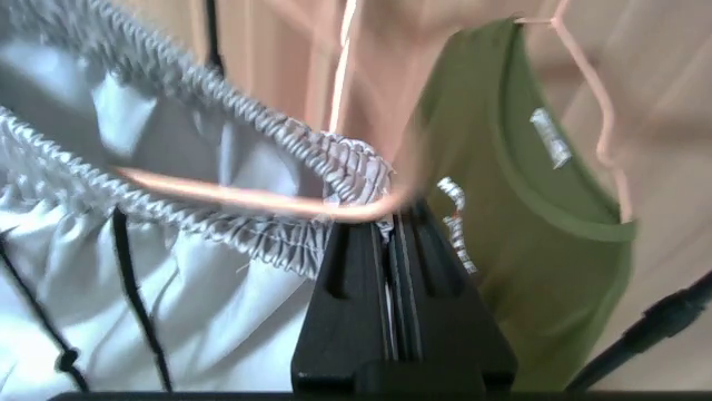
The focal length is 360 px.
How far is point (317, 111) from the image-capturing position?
0.734m

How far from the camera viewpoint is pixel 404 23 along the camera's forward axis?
22.20 inches

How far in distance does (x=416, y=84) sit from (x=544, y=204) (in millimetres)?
381

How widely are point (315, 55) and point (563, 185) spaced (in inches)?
19.63

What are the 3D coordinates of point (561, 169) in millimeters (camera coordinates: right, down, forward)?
(168, -26, 293)

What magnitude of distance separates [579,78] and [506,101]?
0.703 feet

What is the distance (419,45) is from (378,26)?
2.85 inches

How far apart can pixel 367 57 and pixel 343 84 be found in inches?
3.24

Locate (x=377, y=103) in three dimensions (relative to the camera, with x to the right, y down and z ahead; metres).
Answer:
(0.041, -0.180, 0.662)

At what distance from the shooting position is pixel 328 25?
0.616 m

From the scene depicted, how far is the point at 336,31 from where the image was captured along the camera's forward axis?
627 millimetres

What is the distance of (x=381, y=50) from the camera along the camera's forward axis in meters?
0.595

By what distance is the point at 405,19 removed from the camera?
0.558 m

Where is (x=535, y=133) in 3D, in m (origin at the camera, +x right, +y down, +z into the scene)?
(0.161, -0.061, 0.322)

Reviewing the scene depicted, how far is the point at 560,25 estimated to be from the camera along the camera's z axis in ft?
1.538

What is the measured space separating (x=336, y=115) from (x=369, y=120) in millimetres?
74

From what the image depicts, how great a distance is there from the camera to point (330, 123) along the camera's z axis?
0.747 meters

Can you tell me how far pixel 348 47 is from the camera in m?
0.625
